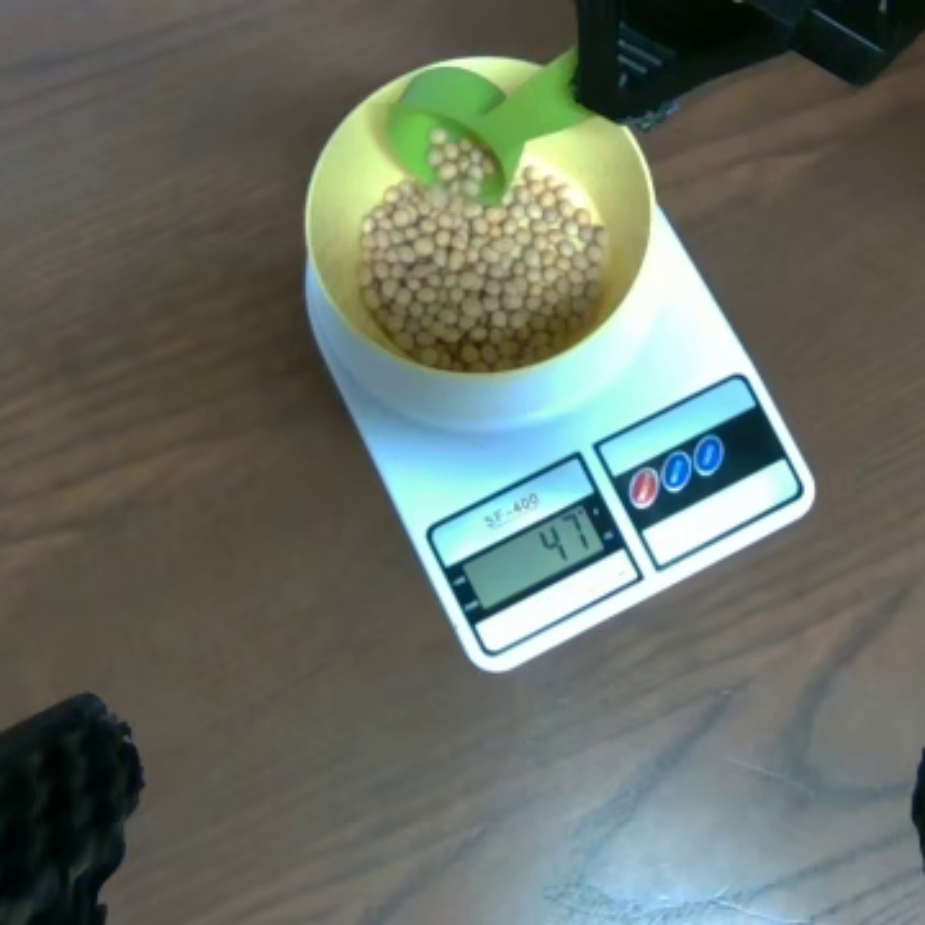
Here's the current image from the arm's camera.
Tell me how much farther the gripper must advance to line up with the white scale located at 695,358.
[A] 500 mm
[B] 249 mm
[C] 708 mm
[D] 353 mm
B
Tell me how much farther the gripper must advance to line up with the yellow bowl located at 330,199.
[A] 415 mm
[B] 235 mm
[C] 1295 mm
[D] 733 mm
B
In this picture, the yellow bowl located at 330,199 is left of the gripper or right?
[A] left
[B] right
A
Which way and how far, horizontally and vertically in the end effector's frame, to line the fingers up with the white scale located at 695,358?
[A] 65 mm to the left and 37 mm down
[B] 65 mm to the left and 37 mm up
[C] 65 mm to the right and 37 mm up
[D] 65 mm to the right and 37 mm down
D
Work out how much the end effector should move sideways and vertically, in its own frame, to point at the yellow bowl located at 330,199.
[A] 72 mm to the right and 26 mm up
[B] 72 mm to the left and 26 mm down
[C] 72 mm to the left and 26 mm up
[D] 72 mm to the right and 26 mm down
C
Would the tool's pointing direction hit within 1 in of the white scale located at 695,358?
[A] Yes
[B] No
B
